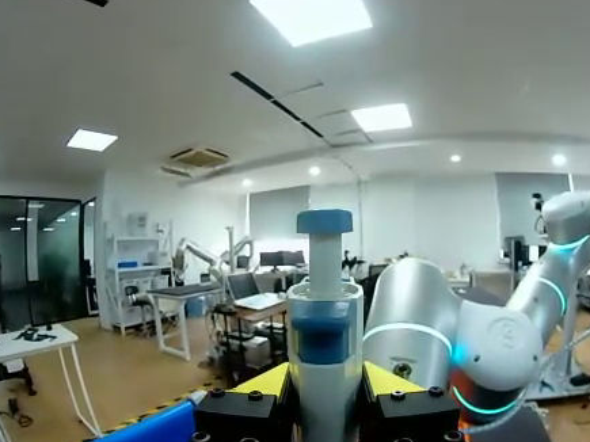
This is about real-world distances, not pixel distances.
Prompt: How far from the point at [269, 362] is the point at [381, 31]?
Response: About 293.5 centimeters

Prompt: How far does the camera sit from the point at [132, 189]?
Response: About 449.4 centimeters

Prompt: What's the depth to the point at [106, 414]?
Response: About 147.2 centimeters

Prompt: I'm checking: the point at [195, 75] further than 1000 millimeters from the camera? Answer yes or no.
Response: Yes

